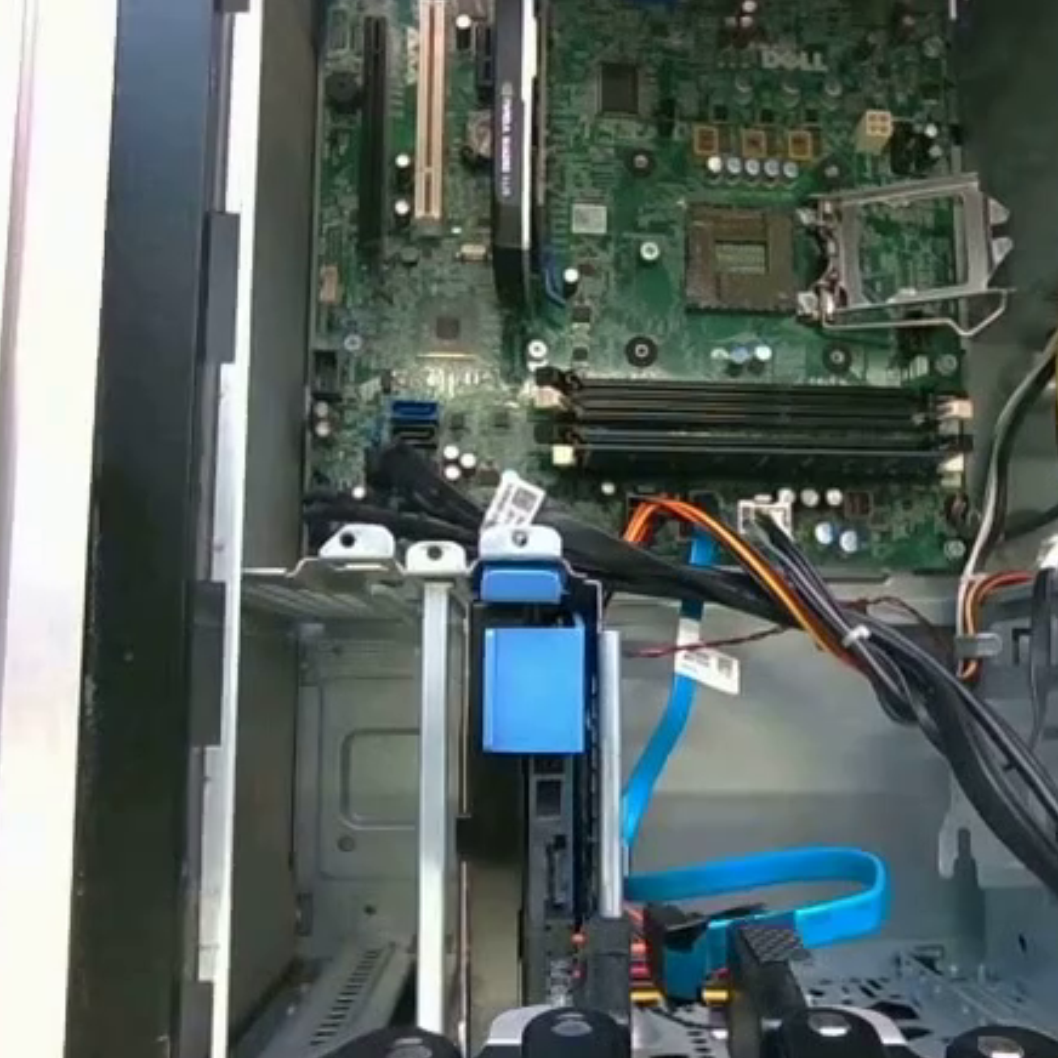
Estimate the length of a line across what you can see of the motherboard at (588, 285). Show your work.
True size ≈ 23.5 cm
Edges: (316, 285), (942, 285)
Size in pixels = 942 - 316 = 626 px
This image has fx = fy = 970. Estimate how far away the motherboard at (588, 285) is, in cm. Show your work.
Distance = focal length × true size / size in pixels = 970 × 23.5 / 626 = 36.4 cm
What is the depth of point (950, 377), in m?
0.369
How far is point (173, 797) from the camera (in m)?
0.178
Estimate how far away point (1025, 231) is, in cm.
33.8
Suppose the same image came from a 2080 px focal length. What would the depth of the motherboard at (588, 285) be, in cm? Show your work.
Distance = focal length × true size / size in pixels = 2080 × 23.5 / 626 = 78.1 cm
